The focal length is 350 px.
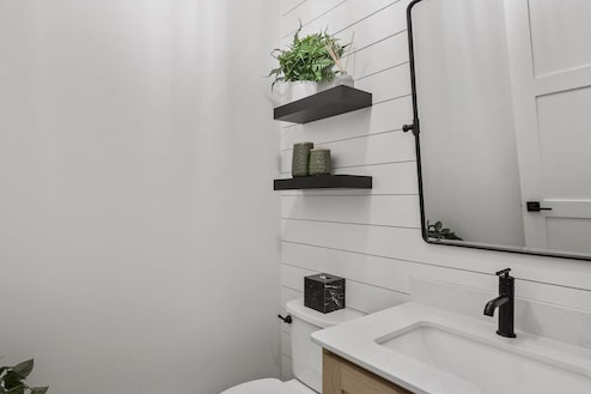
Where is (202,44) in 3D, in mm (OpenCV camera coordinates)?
(-459, -742, 1687)

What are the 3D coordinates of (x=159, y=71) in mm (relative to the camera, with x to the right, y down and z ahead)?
(-623, -572, 1553)

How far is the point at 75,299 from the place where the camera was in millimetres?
1317

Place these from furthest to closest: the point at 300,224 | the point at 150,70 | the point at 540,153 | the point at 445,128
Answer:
the point at 300,224
the point at 150,70
the point at 445,128
the point at 540,153

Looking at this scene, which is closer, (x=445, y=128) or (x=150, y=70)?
(x=445, y=128)

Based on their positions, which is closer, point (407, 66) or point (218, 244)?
point (407, 66)

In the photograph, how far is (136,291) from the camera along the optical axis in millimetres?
1469

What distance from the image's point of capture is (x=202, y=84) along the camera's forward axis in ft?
5.52

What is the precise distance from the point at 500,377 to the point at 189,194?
1352 mm

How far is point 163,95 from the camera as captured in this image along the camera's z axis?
1.56 meters

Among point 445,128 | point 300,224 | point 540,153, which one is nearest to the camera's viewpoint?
point 540,153

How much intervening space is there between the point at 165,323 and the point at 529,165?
1529 millimetres

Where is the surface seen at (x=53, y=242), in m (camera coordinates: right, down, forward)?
(-0.94, 0.18, 1.27)

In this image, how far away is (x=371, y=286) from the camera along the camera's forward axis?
1501 millimetres

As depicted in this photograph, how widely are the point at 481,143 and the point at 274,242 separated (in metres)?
1.14

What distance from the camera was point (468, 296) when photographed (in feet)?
3.93

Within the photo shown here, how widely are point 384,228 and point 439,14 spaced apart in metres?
0.80

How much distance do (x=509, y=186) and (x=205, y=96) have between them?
132 cm

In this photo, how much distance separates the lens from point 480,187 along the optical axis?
1.21 m

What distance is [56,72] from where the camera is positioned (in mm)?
1293

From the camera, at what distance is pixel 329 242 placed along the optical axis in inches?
67.0

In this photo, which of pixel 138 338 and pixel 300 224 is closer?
pixel 138 338

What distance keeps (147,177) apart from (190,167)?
0.70ft
